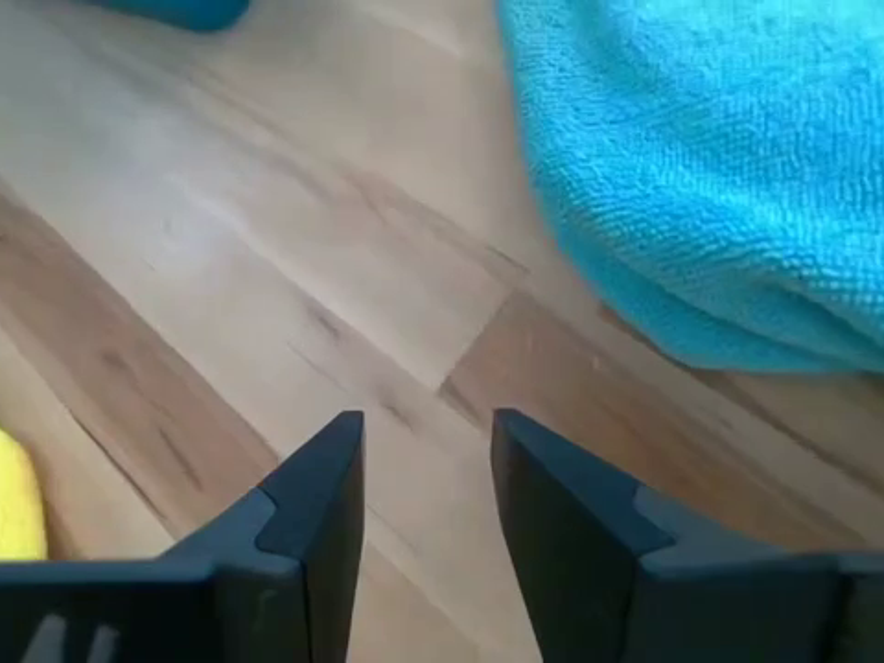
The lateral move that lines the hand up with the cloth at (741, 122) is 2.8 inches to the right.
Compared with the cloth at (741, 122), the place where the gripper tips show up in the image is lower.
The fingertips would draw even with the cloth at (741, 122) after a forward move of 1.7 inches.
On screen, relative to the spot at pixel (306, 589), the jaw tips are higher.
